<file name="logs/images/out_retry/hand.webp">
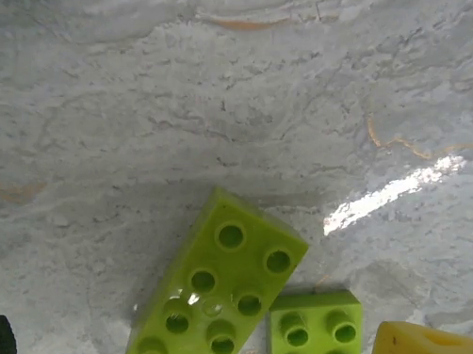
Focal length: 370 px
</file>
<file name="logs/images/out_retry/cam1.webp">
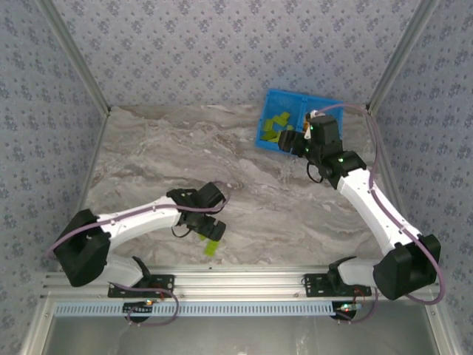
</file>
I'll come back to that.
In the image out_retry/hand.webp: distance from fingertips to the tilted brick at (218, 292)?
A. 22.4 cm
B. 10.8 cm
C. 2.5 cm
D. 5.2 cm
C
